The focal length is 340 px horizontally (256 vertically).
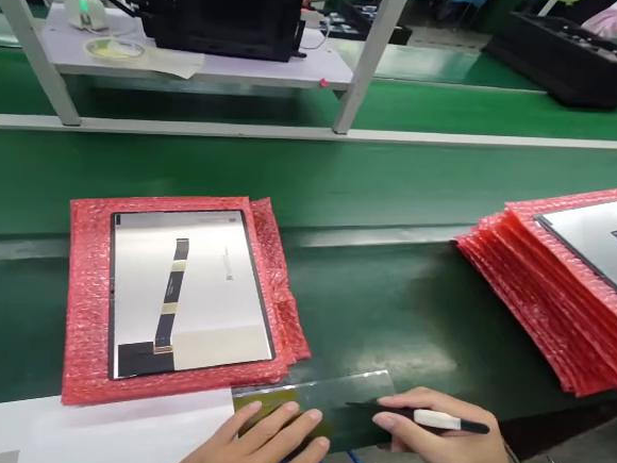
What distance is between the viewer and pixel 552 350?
396 millimetres

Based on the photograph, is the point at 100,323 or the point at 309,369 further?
the point at 309,369

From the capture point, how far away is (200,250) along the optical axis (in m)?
0.369

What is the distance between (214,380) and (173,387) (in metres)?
0.037

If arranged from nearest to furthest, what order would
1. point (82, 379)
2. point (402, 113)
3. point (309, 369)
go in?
point (82, 379), point (309, 369), point (402, 113)

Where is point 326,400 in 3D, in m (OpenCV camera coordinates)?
(0.019, 0.226, 0.309)

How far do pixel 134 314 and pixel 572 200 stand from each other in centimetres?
52.7

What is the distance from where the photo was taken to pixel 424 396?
0.274 m

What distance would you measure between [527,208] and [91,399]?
1.707 ft

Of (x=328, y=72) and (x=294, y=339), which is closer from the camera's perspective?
(x=294, y=339)

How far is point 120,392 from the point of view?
0.253m

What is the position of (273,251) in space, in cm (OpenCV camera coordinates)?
(-4.6, 3.4, 42.2)

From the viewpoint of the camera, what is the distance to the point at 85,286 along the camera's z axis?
1.017ft

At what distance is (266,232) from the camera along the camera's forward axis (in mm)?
431

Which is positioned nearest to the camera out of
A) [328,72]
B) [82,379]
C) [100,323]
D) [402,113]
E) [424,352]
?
[82,379]

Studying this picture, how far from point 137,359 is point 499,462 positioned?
1.053 feet

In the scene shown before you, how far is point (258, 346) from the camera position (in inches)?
11.96

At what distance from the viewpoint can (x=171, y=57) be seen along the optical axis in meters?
0.580

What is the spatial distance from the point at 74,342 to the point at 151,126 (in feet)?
1.637

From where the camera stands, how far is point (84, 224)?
35.9 centimetres

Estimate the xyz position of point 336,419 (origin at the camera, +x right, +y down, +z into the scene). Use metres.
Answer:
(0.028, 0.241, 0.292)

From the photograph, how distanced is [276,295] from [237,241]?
0.311 feet
